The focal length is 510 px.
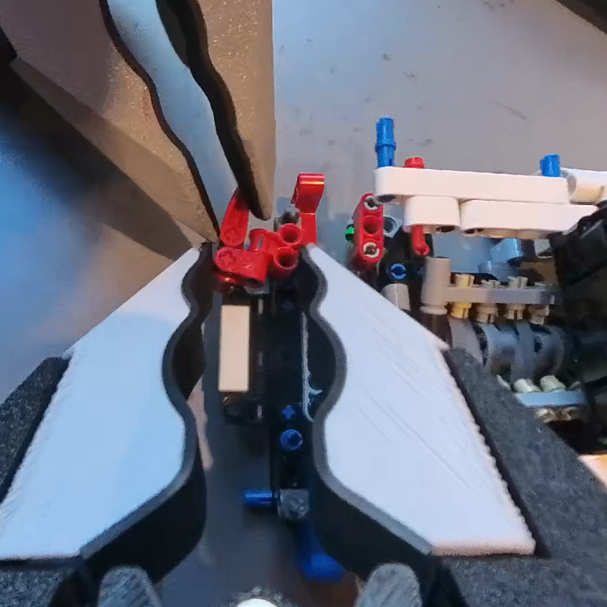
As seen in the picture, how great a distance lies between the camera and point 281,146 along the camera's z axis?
195mm

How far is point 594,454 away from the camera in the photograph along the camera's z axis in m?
0.128

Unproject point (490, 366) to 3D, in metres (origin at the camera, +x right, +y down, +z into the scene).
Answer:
(0.049, 0.017, 0.143)

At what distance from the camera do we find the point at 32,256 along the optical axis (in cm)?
16.5

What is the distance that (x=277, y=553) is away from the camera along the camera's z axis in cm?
15.0

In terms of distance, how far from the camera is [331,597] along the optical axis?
14.9 centimetres

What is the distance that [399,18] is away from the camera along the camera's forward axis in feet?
0.740

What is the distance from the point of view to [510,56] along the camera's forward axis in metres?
0.228

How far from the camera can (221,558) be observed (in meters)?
0.147

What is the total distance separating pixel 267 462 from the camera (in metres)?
0.157
